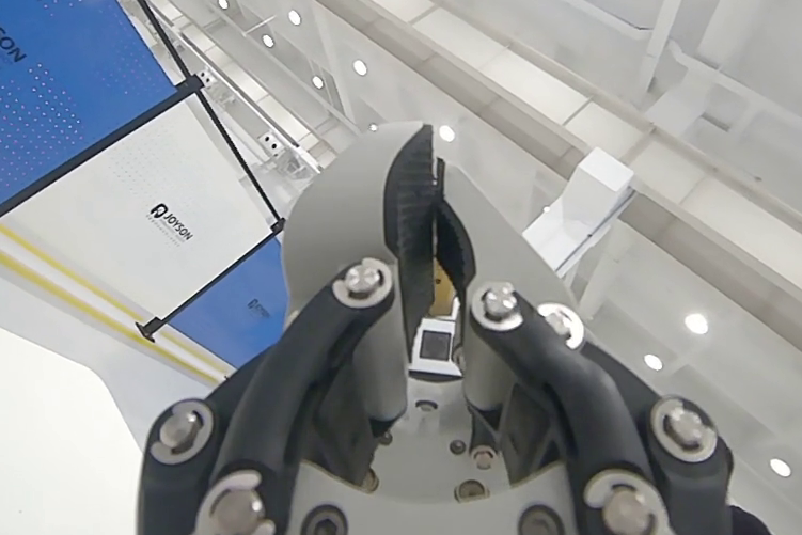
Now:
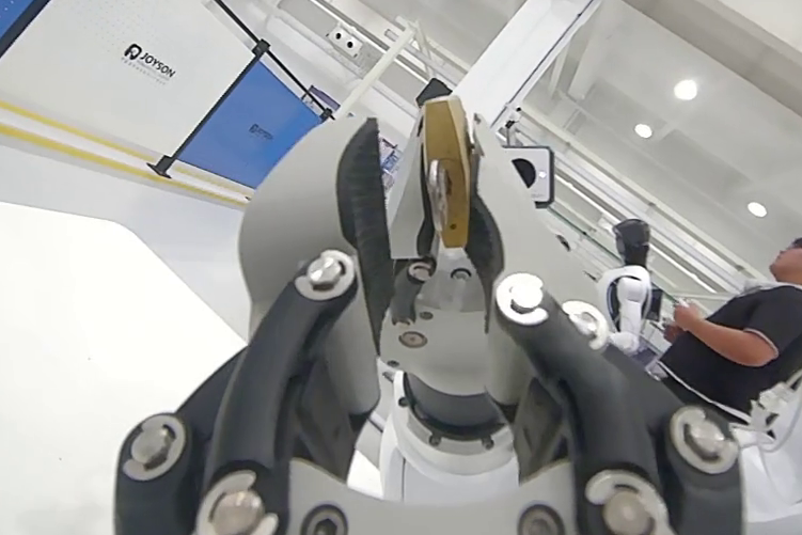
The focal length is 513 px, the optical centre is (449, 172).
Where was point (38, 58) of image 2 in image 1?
[69, 201]
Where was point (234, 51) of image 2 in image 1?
[253, 225]
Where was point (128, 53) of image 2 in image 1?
[154, 211]
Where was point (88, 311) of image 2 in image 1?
[34, 457]
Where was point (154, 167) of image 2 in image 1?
[141, 327]
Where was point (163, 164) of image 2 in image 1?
[152, 326]
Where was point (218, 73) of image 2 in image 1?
[233, 243]
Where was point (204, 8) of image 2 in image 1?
[237, 182]
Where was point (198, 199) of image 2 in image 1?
[173, 368]
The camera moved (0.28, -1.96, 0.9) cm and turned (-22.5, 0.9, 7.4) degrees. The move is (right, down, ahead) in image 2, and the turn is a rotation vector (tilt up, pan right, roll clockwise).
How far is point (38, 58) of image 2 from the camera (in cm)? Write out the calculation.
Same point in image 1: (69, 201)
Lens distortion: too large to triangulate
Depth ≈ 222.7 cm
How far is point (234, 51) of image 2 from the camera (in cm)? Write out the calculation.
Same point in image 1: (253, 225)
Lens distortion: small
Corrected for the turn = (253, 225) rotated by (22.5, -0.9, -7.4) degrees = (233, 46)
Disparity in y = 46 − 51 = -5 px, too small to triangulate
Depth ≈ 327.0 cm
